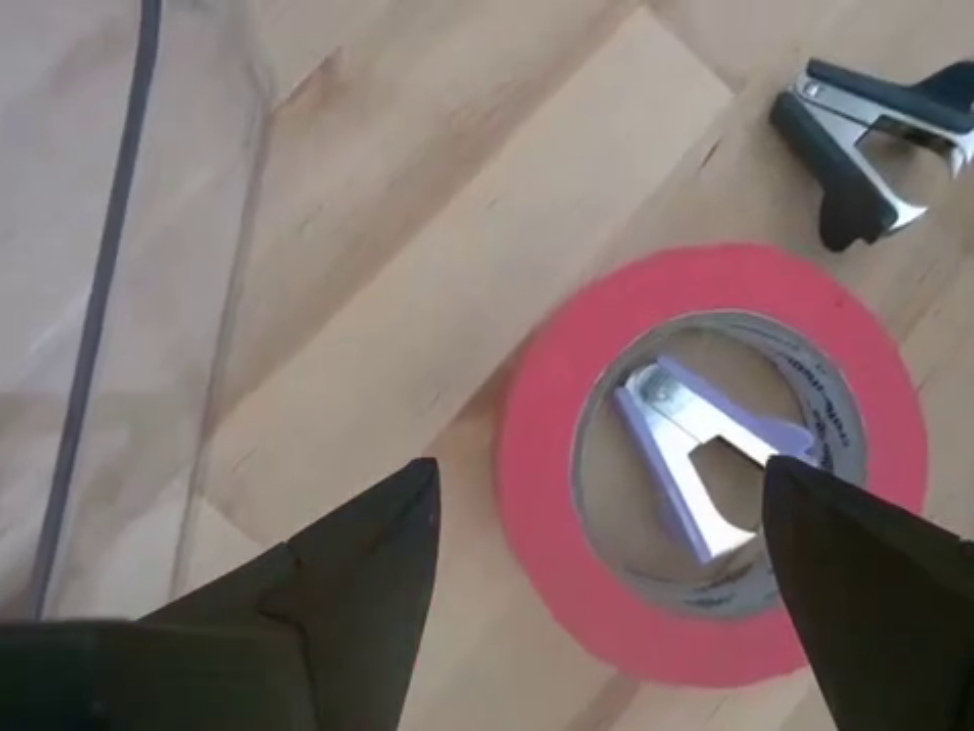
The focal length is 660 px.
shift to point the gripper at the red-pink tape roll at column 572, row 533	0.2 inches left / 1.6 inches down
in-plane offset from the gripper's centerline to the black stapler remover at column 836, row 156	2.9 inches right / 1.9 inches up
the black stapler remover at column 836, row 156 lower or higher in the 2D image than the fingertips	higher
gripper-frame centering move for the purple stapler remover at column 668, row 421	0.9 inches right / 0.8 inches down
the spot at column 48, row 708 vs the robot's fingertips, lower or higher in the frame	lower
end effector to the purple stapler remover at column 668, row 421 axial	2.8 inches
